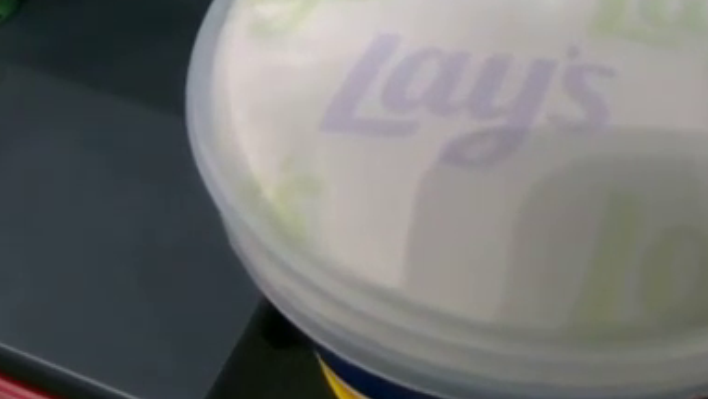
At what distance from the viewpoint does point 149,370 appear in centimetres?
25.8

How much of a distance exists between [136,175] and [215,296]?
0.083m

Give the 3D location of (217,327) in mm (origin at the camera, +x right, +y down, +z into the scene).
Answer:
(-55, 54, 267)

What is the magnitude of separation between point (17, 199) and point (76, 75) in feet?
0.278

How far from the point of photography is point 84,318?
10.82 inches

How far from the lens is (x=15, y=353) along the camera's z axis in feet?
0.879

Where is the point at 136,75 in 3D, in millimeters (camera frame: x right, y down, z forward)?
(-119, -69, 362)

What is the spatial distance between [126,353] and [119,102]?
0.147 m

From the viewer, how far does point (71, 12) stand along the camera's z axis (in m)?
0.397

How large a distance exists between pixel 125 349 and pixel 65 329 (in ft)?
0.093

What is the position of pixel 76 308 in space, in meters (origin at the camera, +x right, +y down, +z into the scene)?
(-0.114, 0.046, 0.278)

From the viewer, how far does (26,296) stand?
283 millimetres

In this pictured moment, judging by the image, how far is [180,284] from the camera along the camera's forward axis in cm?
28.0

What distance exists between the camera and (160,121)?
0.340 metres

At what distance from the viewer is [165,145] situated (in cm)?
32.9

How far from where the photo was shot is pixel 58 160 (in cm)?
32.8
